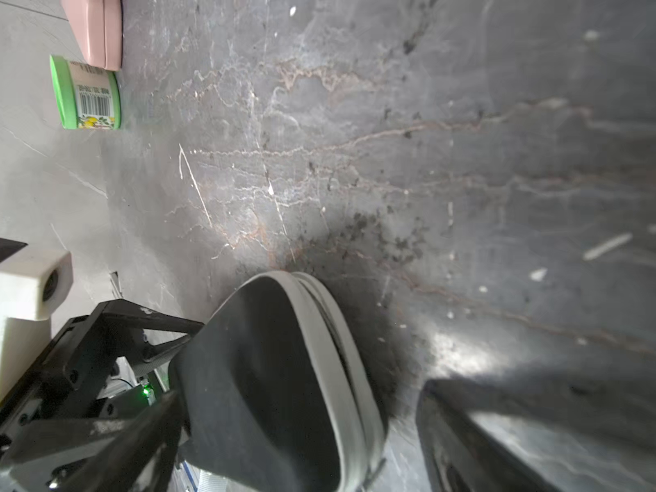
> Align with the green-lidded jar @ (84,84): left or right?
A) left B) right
A) left
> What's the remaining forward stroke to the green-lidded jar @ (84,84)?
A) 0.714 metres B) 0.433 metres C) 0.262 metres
C) 0.262 metres
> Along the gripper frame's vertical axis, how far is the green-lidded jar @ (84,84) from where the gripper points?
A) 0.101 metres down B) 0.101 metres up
B) 0.101 metres up
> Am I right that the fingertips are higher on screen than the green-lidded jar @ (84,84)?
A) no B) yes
A) no
